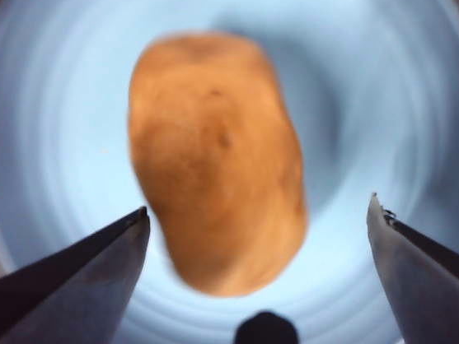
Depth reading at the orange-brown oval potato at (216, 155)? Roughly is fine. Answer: The distance from the camera to the orange-brown oval potato at (216, 155) is 11 centimetres.
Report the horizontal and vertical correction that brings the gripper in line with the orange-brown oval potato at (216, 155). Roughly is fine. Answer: To aim the arm at the orange-brown oval potato at (216, 155), jog it 1 centimetre left and 3 centimetres up.
